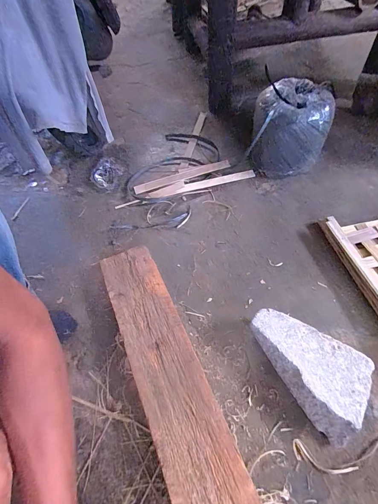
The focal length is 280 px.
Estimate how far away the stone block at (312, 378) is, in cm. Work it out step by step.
Edge pixels: (261, 309), (352, 436)
Physical size ≈ 26.5 cm
Size in the image = sqrt((352 - 261)^2 + (436 - 309)^2) = 156 px
Distance = focal length * physical size / size in the image = 280 * 26.5 / 156 = 47.6 cm
